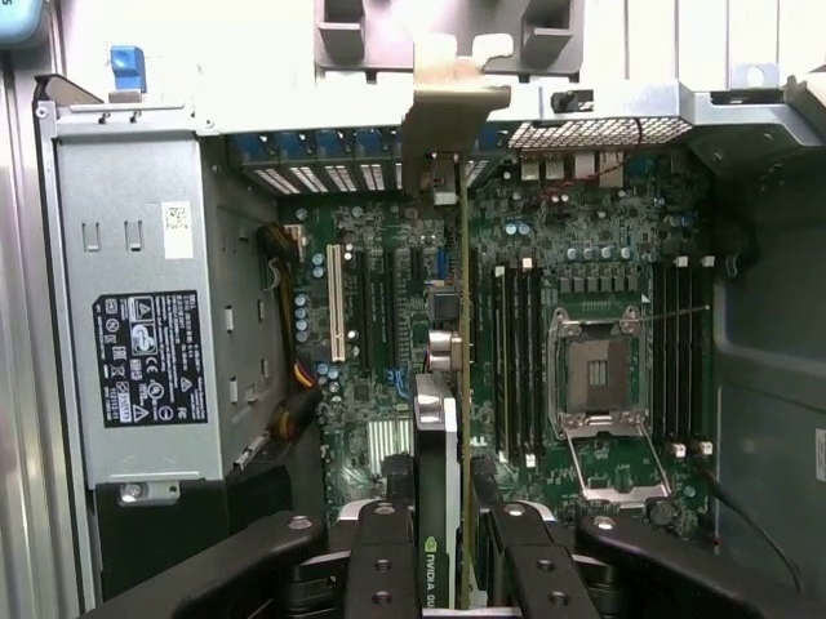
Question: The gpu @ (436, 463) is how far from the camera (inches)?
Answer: Around 5.2 in

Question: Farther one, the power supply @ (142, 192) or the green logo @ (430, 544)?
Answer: The power supply

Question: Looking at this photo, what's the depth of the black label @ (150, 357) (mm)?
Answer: Around 240 mm

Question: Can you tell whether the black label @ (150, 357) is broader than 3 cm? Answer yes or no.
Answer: Yes

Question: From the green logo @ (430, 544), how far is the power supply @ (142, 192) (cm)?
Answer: Around 20.3 cm

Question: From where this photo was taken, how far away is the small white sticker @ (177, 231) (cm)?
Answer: Around 23.6 cm

